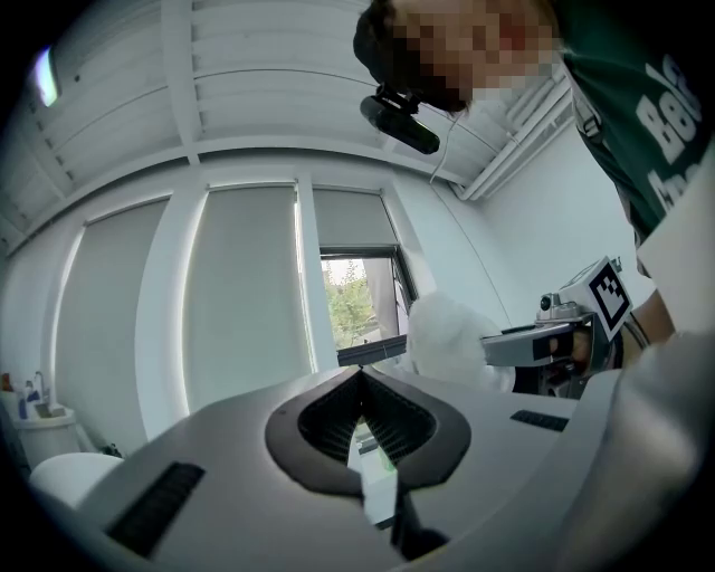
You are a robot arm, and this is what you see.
**Question:** Quick one: depth of point 473,273 in feet?
**Answer:** About 4.2 feet.

**Question:** Point 501,219 and point 287,190: which one is nearer to the camera?
**Answer:** Point 287,190.

**Question:** In this picture, how far from the camera is point 496,274 in feet?
**Answer:** About 4.7 feet.

